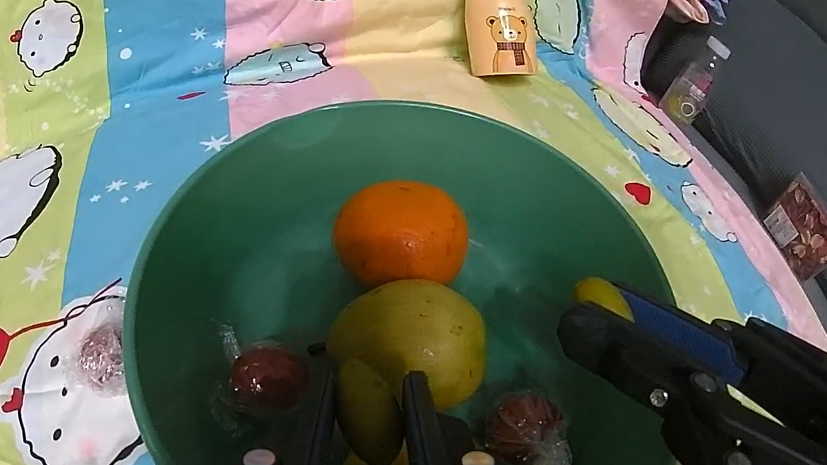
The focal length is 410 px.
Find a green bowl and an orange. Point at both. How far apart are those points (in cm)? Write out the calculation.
Green bowl: pixel (186, 219), depth ≈ 14.4 cm
Orange: pixel (400, 233), depth ≈ 17.9 cm
Offset across the image ≈ 8.4 cm
Depth offset = 17.9 - 14.4 = 3.5 cm
Total distance = √(offset across the image² + depth offset²) = √(8.4² + 3.5²) = 9.1 cm
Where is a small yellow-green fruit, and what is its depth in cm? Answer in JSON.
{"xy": [369, 422], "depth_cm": 10.7}
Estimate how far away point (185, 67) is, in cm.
31.7
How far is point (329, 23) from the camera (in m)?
0.326
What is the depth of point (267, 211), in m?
0.186
